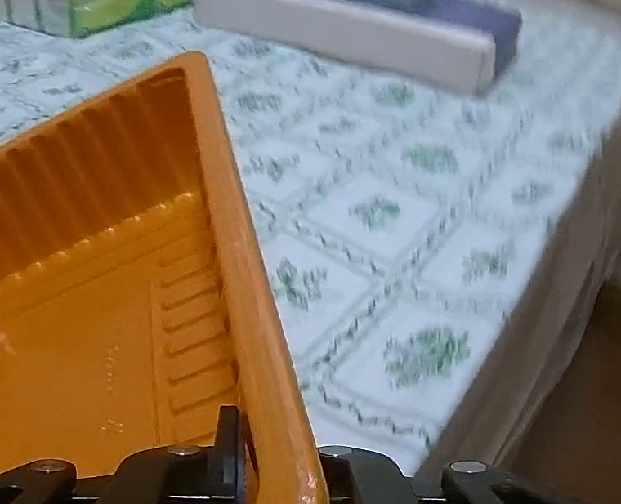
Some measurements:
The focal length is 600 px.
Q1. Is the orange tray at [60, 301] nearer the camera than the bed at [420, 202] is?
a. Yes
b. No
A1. a.

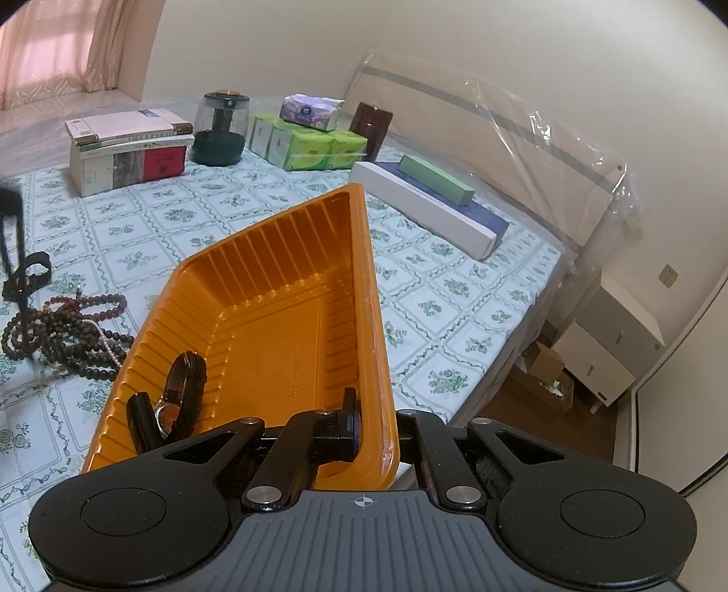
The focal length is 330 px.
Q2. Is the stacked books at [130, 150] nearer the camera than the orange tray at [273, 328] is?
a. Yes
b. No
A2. b.

